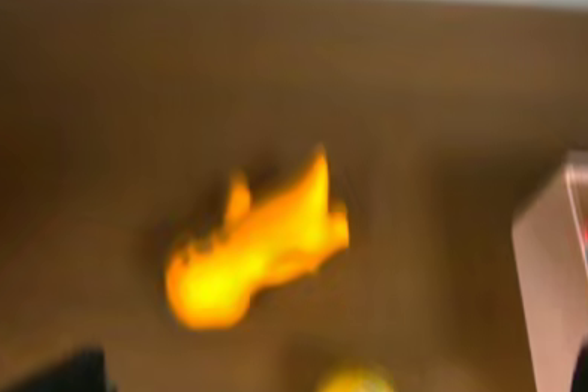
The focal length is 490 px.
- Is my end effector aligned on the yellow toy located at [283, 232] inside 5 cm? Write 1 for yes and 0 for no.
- 0
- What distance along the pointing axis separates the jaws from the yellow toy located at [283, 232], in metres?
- That'd be 0.234 m.
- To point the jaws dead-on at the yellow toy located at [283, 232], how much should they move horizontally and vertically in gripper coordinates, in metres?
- Shift 0.046 m left and 0.107 m down.
